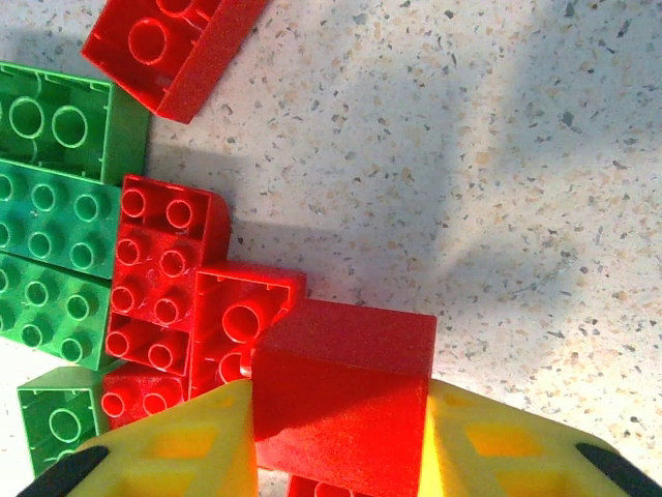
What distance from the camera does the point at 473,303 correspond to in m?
0.135

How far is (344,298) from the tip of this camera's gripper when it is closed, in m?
0.053

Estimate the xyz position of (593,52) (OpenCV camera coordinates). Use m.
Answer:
(0.078, -0.060, 0.119)

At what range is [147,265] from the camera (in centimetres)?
13.2

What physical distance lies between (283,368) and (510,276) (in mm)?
85

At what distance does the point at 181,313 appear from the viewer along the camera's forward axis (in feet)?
0.426

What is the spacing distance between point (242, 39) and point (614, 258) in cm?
13.9

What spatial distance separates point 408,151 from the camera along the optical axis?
0.433ft

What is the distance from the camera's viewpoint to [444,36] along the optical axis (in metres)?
0.125

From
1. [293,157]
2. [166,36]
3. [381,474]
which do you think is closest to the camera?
[381,474]

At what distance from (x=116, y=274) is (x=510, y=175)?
0.132 meters

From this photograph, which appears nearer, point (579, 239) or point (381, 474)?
point (381, 474)

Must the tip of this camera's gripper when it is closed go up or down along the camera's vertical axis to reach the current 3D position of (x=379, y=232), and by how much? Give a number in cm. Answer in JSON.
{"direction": "up", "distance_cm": 4.1}

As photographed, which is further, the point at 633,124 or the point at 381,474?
the point at 633,124

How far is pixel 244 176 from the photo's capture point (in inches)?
5.62

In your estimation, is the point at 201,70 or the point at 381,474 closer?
the point at 381,474

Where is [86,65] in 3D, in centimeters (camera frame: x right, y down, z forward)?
(-9.0, -6.8, 14.7)

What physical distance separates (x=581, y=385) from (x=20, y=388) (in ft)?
0.638

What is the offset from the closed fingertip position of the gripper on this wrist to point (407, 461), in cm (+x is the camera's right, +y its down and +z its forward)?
(1.4, 0.8, -1.1)

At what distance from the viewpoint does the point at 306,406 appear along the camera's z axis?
0.277ft

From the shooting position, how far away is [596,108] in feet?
0.397

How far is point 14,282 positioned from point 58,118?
0.196ft

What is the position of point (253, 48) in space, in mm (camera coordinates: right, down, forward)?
(-27, -69, 136)

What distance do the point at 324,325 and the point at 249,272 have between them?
44 millimetres

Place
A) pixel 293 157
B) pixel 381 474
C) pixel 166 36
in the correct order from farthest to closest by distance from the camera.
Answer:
pixel 293 157, pixel 166 36, pixel 381 474

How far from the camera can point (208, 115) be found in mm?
142

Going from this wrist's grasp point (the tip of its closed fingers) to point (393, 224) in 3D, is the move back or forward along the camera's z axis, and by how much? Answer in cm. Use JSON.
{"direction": "forward", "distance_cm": 4.3}
